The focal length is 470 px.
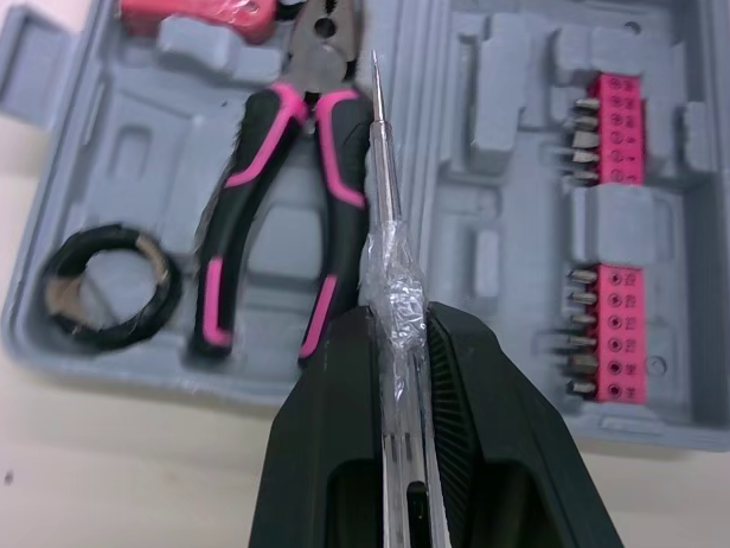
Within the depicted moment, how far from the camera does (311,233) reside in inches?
6.59

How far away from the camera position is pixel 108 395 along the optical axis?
16.5 centimetres

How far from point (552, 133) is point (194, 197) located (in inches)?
5.39

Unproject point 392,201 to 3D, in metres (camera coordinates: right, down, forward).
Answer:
(0.006, -0.016, 0.106)

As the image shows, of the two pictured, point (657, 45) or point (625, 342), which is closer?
point (625, 342)

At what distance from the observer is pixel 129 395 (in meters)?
0.165

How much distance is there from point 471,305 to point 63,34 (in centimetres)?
17.9

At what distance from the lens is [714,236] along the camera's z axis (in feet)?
0.543

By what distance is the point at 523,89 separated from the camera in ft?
0.580

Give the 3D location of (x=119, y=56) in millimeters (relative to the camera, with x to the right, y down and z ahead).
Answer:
(-96, -85, 180)

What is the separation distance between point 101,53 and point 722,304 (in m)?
0.243

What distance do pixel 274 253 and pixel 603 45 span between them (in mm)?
149

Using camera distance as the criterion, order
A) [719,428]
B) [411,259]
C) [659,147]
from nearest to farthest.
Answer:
[411,259]
[719,428]
[659,147]

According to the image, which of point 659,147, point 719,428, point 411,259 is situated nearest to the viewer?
point 411,259

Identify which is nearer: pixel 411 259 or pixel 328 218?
pixel 411 259

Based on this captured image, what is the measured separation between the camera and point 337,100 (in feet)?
0.560

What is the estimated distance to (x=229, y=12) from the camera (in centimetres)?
17.9

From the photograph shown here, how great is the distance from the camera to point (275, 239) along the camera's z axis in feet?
0.552

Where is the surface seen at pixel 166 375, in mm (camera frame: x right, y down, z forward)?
(-65, 33, 151)

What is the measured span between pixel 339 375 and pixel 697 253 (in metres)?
0.163

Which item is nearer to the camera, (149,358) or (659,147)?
(149,358)

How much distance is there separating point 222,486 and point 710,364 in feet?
0.570

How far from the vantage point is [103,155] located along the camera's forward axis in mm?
173
